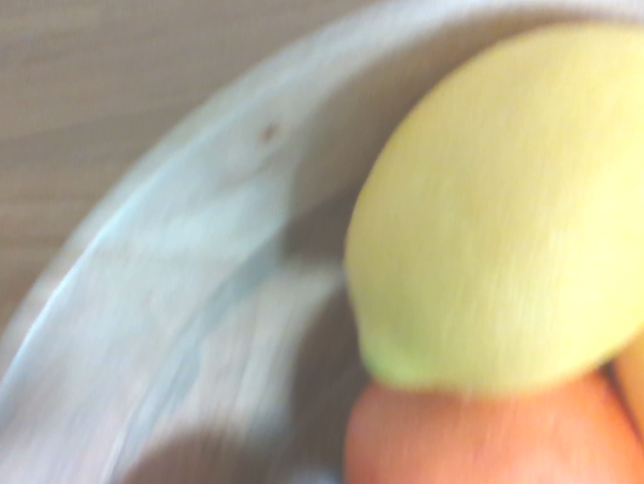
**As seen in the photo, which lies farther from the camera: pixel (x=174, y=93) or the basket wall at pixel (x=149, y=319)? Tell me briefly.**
Pixel (x=174, y=93) sits farther back.

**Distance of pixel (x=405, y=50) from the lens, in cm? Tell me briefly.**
It's roughly 20.0 cm from the lens.

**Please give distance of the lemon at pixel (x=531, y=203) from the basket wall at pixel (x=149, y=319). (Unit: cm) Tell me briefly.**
Best guess: 9.3 cm.

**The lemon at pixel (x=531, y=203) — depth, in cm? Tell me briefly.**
It's about 17.2 cm away.

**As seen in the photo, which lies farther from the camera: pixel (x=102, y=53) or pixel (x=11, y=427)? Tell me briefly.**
Looks like pixel (x=102, y=53).

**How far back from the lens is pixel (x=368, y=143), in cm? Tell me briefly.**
It's about 21.5 cm away.

